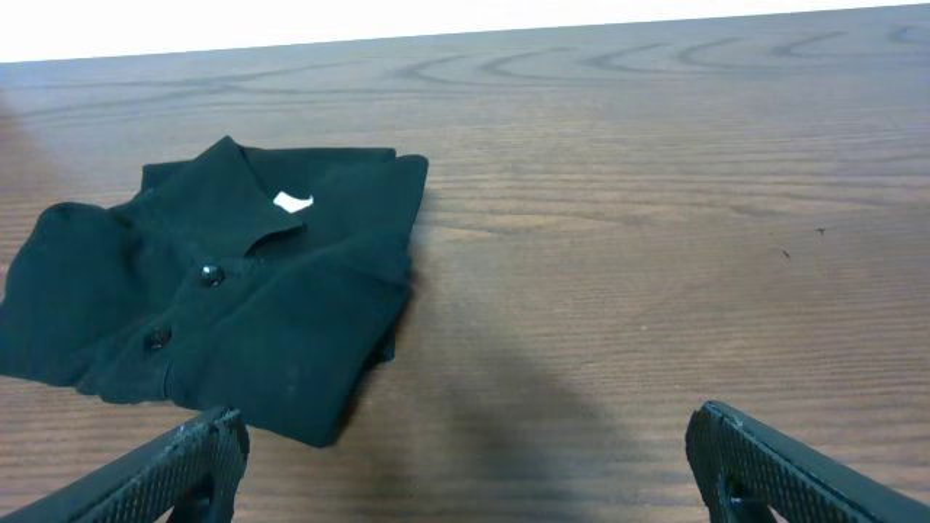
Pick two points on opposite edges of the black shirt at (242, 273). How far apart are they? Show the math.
Actual size ≈ 19.2 cm
Edges: (34, 228), (405, 309)
Apparent size = √((405 − 34)² + (309 − 228)²) = 380 px
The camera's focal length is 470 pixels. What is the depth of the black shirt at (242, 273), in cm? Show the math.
Distance from the camera = focal length × actual size / apparent size = 470 × 19.2 / 380 = 23.7 cm
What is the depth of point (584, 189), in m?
0.35
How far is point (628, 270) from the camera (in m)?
0.29
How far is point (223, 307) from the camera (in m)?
0.22
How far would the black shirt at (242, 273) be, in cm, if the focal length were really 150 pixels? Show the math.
Distance from the camera = focal length × actual size / apparent size = 150 × 19.2 / 380 = 7.6 cm
